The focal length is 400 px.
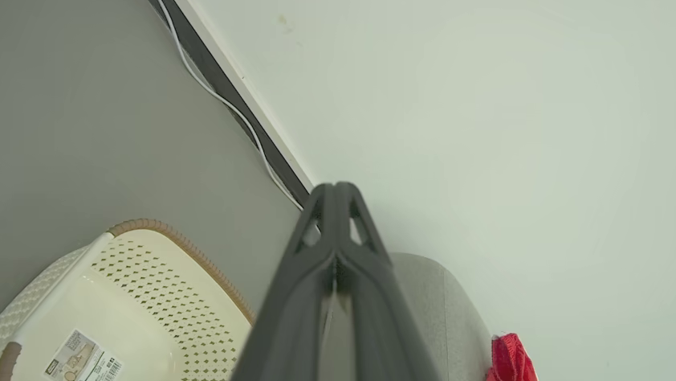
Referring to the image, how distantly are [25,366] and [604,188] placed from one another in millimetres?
867

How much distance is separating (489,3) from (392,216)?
0.47m

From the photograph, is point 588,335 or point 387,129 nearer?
point 387,129

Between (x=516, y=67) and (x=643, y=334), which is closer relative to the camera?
(x=516, y=67)

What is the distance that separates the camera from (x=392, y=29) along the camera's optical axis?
1.992 ft

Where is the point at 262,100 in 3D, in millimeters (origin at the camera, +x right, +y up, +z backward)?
(-145, 174, -752)

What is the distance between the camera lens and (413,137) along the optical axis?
732 millimetres

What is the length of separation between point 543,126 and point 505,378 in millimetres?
421

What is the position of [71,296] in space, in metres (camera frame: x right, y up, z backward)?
(-0.302, -0.120, -0.431)

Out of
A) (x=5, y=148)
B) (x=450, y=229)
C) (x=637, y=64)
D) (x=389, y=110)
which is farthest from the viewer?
(x=450, y=229)

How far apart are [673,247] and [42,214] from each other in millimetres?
1008

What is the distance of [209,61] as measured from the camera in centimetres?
70.1

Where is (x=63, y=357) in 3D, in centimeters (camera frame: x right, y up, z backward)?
(-30.2, -18.4, -41.8)

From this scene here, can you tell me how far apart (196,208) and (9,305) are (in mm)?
297

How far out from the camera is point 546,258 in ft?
2.78

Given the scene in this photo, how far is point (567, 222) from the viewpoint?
0.77 meters

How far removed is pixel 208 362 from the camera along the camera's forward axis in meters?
0.52

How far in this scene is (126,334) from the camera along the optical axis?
1.591 ft

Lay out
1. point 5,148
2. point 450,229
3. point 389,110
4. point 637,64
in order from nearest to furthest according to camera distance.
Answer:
point 5,148
point 637,64
point 389,110
point 450,229

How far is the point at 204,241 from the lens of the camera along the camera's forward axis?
2.115 ft

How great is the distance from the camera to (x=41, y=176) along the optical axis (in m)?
0.43

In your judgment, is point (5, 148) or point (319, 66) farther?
point (319, 66)

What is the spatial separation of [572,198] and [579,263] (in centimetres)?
18.0
